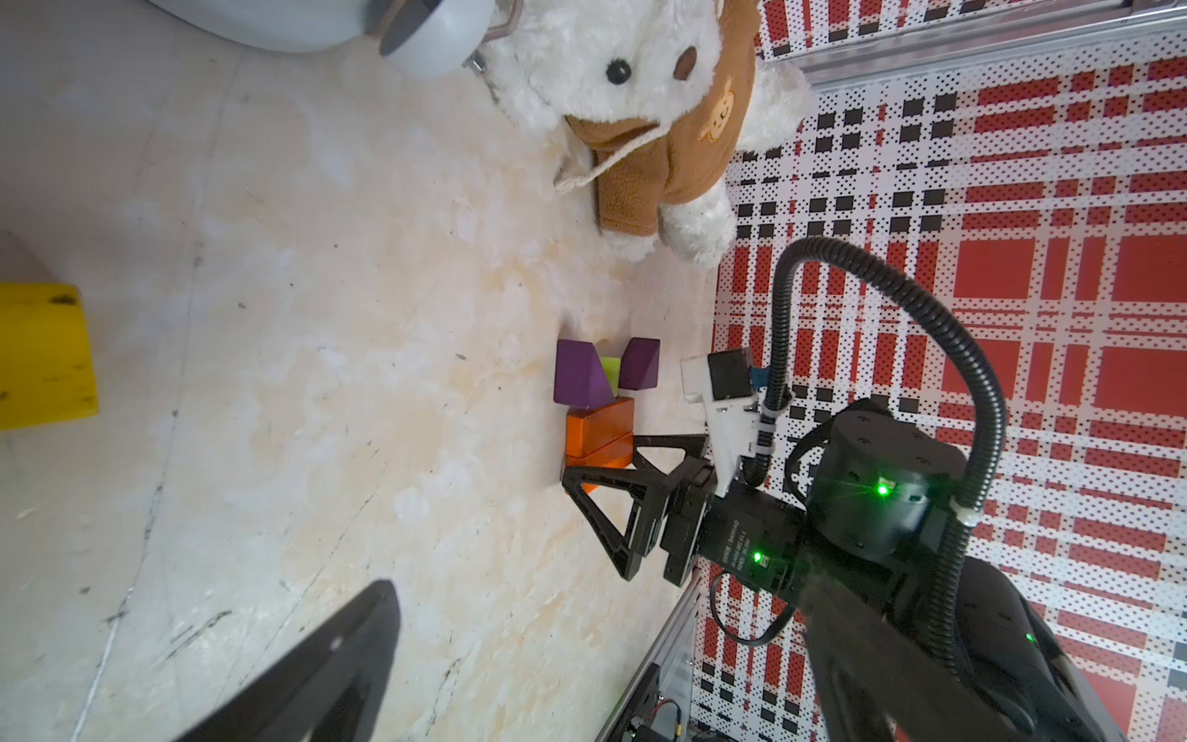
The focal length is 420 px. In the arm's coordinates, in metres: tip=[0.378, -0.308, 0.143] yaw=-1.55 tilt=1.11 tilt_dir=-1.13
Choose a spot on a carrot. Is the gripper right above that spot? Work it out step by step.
Carrot: at (602, 425)
Where the gripper would land: (302, 498)
Error right in the image ≈ 0.204 m
Error up in the image ≈ -0.013 m (measured parallel to the ground, though from here the point appears above the landing spot)
Image right, in the arm's axes = (cos(yaw), sin(yaw)) = (cos(-1.55), sin(-1.55)) = (0.021, -1.000)
Image up, in the arm's axes = (-sin(yaw), cos(yaw)) = (1.000, 0.021)
Move = error right * image right + error up * image up = 0.204 * (0.021, -1.000) + (-0.013) * (1.000, 0.021) = (-0.009, -0.204) m
Goal = tip + move = (0.378, -0.308) + (-0.009, -0.204) = (0.369, -0.512) m
Length of the move = sqrt((-0.009)^2 + (-0.204)^2) = 0.204 m
Lined up (within 0.02 m)? 0.204 >= 0.02, so no
